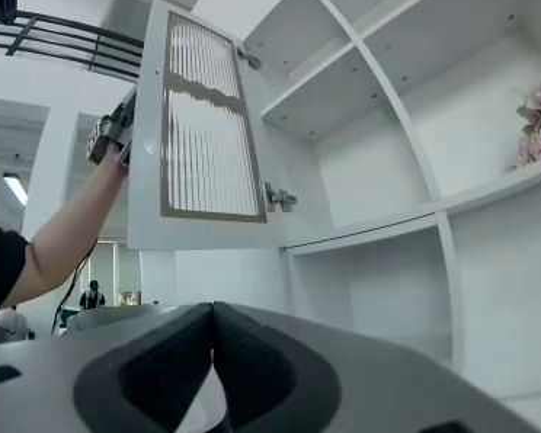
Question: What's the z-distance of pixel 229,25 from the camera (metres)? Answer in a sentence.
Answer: Its depth is about 1.061 m.

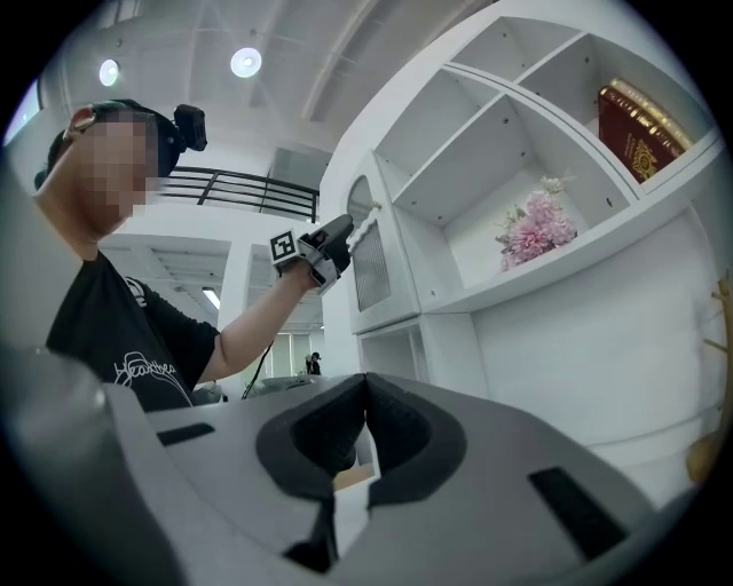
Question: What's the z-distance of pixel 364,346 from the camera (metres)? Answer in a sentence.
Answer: Its depth is about 0.545 m.

